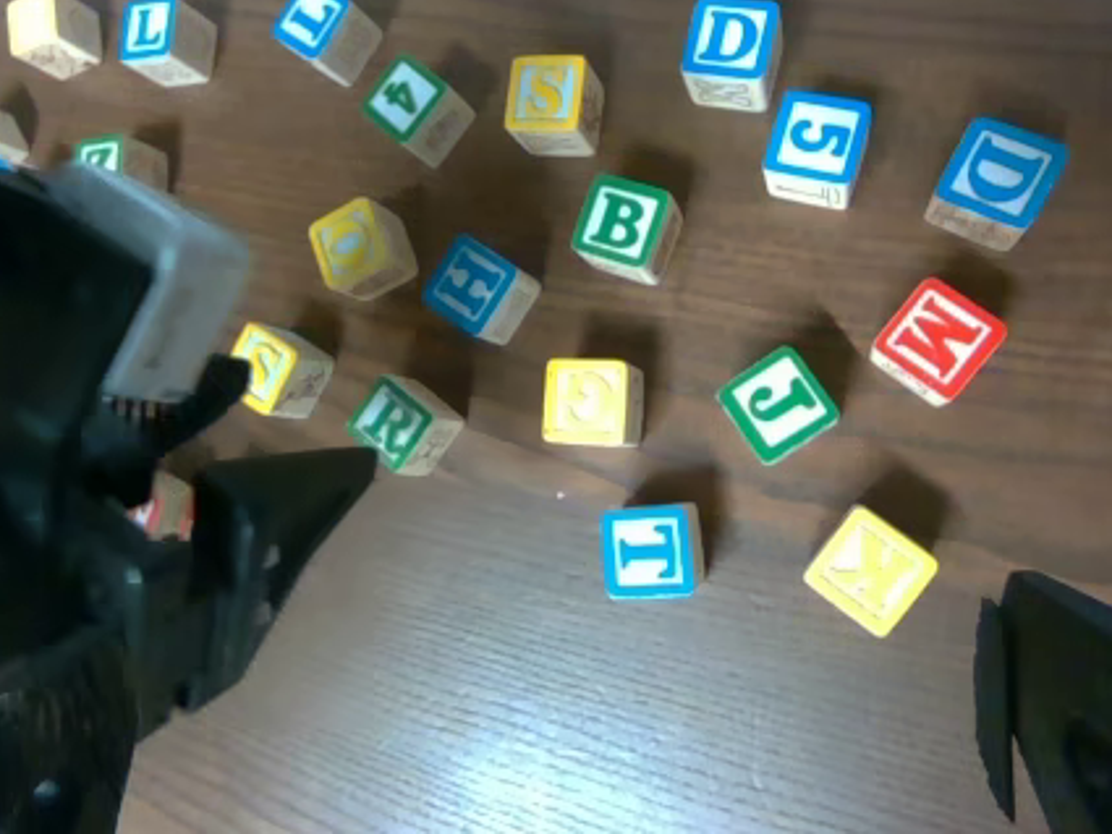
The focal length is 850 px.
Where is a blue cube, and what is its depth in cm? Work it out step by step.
Pixel: (650, 534)
Edges: (602, 554), (702, 550)
Size in pixels = √((702 − 602)² + (554 − 550)²) = 100 px
Actual size ≈ 3.4 cm
Distance from the camera = focal length × actual size / size in pixels = 850 × 3.4 / 100 = 28.9 cm
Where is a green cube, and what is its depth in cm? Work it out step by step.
Pixel: (783, 411)
Edges: (739, 431), (817, 379)
Size in pixels = √((817 − 739)² + (431 − 379)²) = 94 px
Actual size ≈ 3.1 cm
Distance from the camera = focal length × actual size / size in pixels = 850 × 3.1 / 94 = 28.0 cm
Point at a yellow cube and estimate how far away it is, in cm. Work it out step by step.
Pixel: (869, 571)
Edges: (843, 608), (899, 533)
Size in pixels = √((899 − 843)² + (608 − 533)²) = 94 px
Actual size ≈ 3.0 cm
Distance from the camera = focal length × actual size / size in pixels = 850 × 3.0 / 94 = 27.1 cm
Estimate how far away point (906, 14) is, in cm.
31.4
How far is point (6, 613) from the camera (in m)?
0.18
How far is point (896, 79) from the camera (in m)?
0.31
